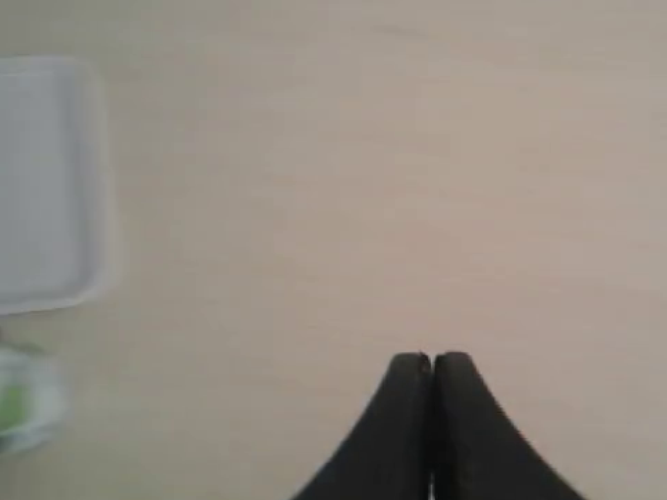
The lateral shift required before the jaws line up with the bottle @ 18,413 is 0.231 metres left.
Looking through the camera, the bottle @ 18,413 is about 0.391 metres away.
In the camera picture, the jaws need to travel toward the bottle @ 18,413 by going down.
